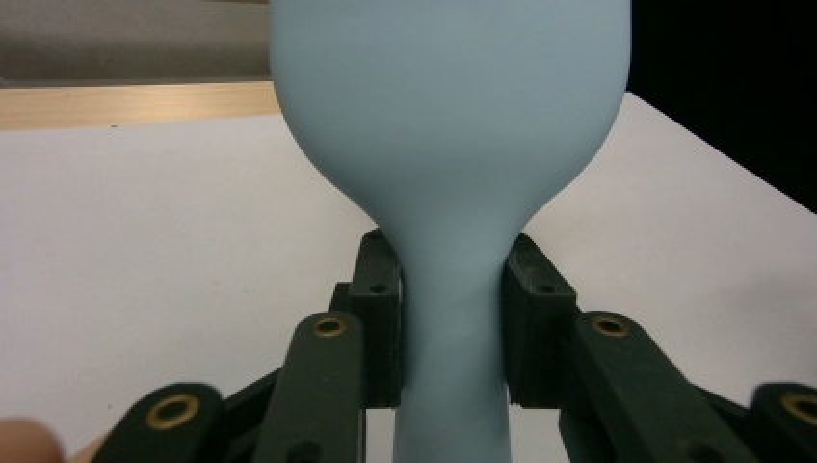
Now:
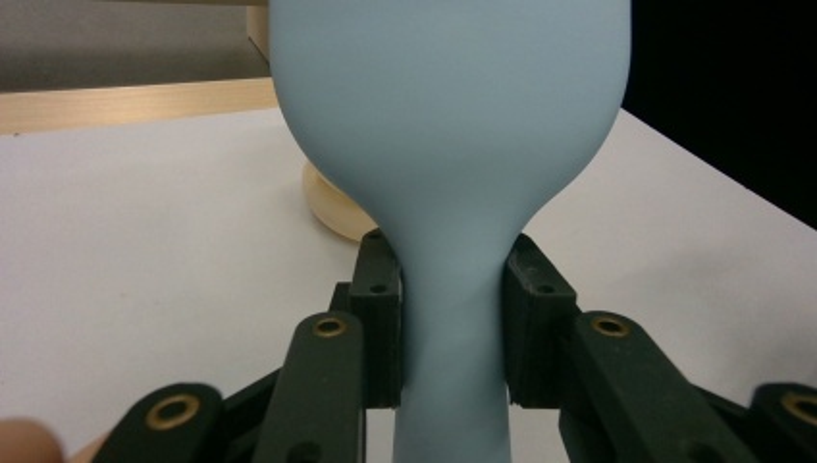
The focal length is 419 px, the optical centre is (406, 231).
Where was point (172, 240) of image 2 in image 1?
[256, 234]
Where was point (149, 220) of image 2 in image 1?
[234, 214]
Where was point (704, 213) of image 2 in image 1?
[767, 235]
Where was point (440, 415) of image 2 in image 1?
moved
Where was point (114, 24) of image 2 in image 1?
[166, 20]
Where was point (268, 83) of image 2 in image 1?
hidden
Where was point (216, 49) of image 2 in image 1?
[260, 47]
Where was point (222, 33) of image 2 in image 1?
[266, 32]
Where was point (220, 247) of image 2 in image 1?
[300, 244]
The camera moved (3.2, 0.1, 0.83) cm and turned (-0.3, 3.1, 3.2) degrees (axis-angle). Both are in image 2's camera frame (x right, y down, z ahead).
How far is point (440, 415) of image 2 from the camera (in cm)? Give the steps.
Same point in image 1: it moved, so can't triangulate
Depth ≈ 8.6 cm
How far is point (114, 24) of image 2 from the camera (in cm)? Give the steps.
Same point in image 1: (166, 20)
Lens distortion: small
With the camera's turn undone = (166, 20) rotated by (0.3, -3.1, -3.2) degrees = (122, 25)
Shift in x = 122 - 114 = 8 px, too small to triangulate
Depth ≈ 183.9 cm
